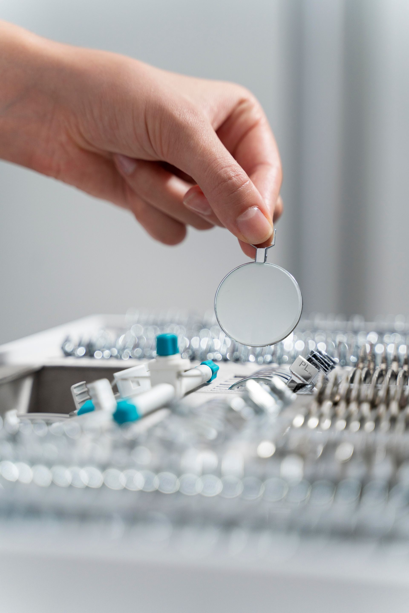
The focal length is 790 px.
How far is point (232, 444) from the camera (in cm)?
28.9
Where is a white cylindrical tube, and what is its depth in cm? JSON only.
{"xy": [144, 403], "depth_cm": 32.4}
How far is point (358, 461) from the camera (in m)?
0.277
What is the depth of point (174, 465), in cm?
27.9
